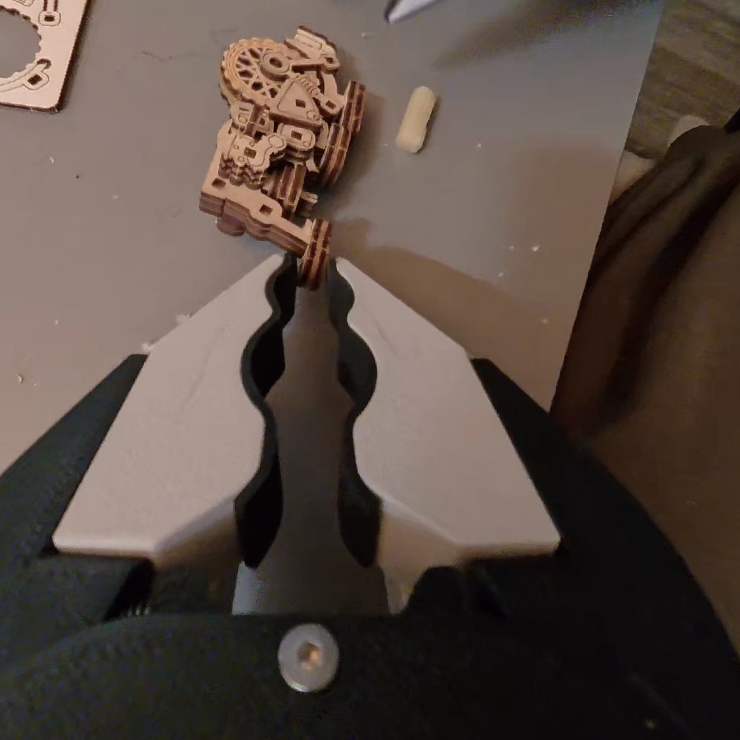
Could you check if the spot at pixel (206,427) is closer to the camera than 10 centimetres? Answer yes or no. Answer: yes
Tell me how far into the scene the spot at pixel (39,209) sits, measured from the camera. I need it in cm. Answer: 14.8 centimetres
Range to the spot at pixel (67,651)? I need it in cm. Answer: 5.2 centimetres
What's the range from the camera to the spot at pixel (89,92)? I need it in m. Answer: 0.160 metres
